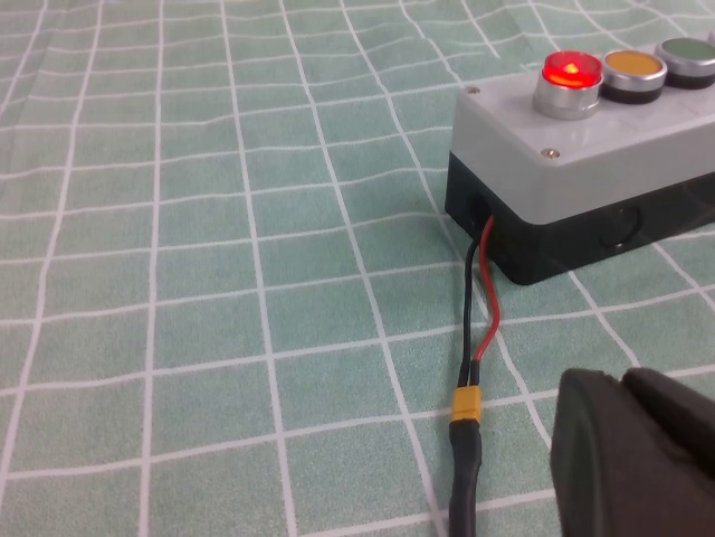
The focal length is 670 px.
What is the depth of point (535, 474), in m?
0.237
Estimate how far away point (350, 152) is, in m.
0.389
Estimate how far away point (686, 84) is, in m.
0.304
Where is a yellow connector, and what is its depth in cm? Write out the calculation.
Position in the image: (467, 396)
Endpoints: (453, 404), (480, 404)
Span in the image = 480 - 453 = 27 px
Actual span ≈ 1.0 cm
Distance = focal length * actual span / span in the image = 670 * 1.0 / 27 = 24.8 cm
